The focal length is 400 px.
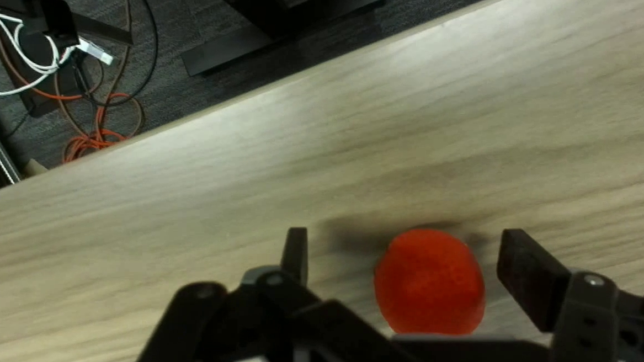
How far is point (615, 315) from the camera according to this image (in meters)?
0.093

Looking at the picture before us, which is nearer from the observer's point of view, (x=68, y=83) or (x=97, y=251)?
(x=97, y=251)

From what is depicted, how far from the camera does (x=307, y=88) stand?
17.8cm

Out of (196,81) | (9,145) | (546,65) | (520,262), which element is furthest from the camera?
(9,145)

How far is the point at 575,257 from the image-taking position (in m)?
0.178

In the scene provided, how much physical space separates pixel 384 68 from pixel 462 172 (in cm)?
5.7

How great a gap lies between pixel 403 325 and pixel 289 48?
3.845 ft

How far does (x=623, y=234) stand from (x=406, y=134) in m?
0.104

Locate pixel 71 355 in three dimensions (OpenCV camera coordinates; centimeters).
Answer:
(-13.3, 9.3, 21.5)

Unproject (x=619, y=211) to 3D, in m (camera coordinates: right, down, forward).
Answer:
(0.129, 0.013, 0.172)

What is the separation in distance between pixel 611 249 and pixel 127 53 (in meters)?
1.396

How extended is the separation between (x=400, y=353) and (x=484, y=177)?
4.62 inches

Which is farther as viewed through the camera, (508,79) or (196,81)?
(196,81)

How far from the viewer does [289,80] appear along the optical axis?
0.179 m

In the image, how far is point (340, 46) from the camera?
121.0 cm

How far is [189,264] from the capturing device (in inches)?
7.82

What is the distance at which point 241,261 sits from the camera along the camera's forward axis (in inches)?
7.69

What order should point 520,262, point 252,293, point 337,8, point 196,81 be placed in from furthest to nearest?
point 196,81, point 337,8, point 520,262, point 252,293

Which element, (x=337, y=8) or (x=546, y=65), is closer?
(x=546, y=65)

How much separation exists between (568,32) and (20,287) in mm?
284

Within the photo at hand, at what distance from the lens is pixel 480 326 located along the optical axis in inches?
7.41

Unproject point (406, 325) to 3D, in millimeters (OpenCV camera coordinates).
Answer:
(33, 56, 155)

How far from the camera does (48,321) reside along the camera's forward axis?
21.3cm
